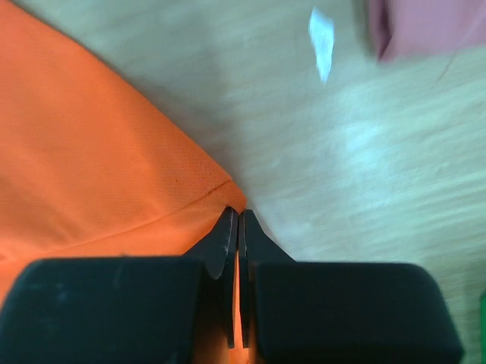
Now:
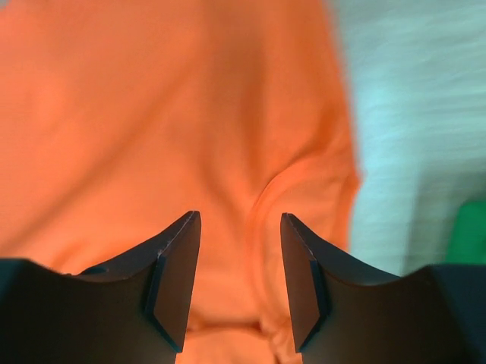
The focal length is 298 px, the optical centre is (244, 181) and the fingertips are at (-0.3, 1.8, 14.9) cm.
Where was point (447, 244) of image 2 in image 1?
[479, 338]
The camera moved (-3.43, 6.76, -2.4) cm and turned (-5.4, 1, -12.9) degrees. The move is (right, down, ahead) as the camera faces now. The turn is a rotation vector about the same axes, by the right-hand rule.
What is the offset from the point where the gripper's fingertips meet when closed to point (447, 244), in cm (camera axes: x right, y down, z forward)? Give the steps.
Match in image 1: (479, 338)
Lens distortion: small
With the camera's turn undone = (479, 338) rotated by (5.4, -1, 12.9) degrees = (424, 346)
Disparity in y = 346 - 244 = 102 px
Pixels from centre = 346 - 181 = 165 px
Depth = (focal length * move down - pixels from centre * move ahead) / disparity = (298 * 6.76 - 165 * (-2.4)) / 102 = (2014.48 - (-396)) / 102 = 2410.48 / 102 = 23.6 cm
Right of the camera: about 16.3 cm
Down from the camera: about 5.1 cm
Offset = (right, down, depth) - fingertips = (16.3, 5.1, 23.6) - (-0.3, 1.8, 14.9) = (16.6, 3.3, 8.7) cm
Between the fingers? no
